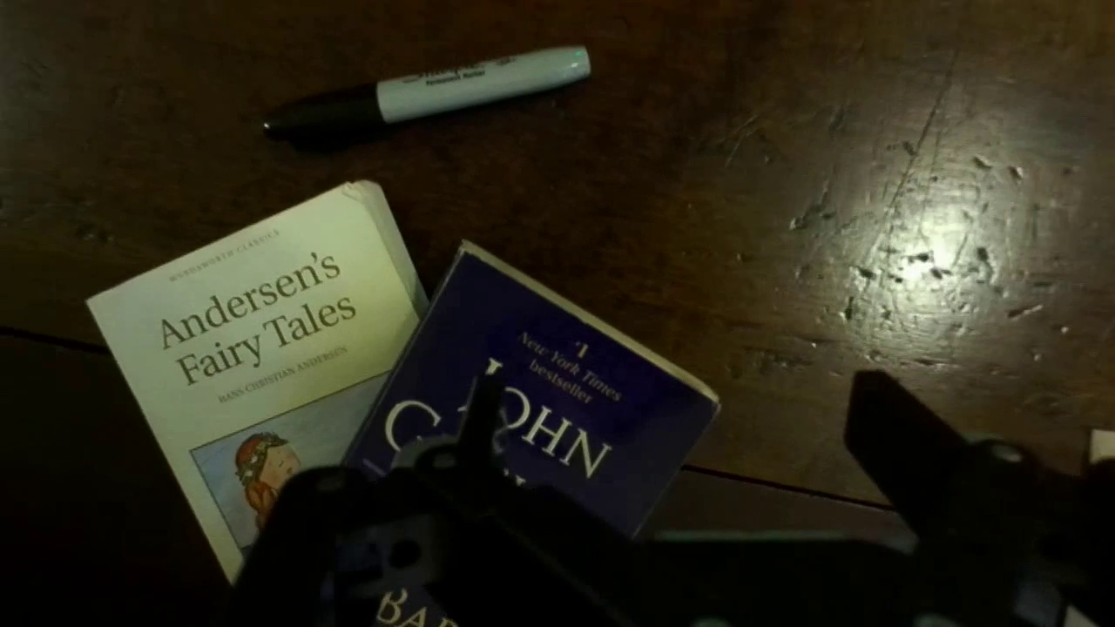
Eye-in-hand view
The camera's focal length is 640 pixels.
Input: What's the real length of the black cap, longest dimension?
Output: It measures roughly 52mm.
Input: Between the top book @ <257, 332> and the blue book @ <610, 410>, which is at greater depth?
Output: It would be the top book.
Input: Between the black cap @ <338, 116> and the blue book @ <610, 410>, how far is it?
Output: Just about 165mm.
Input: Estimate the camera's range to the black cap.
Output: About 265mm from the camera.
